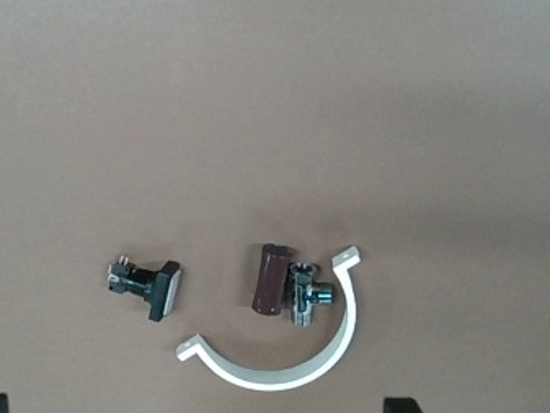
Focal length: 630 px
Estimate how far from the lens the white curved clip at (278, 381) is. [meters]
About 0.626 meters from the camera.
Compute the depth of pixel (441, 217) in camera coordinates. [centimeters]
59.4 centimeters or so.
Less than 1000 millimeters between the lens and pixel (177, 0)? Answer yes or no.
yes
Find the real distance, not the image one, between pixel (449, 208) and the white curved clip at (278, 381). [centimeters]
23.4 centimeters
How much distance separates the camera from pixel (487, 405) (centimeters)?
65.4 centimeters or so.
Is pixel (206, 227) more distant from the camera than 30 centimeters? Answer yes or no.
yes
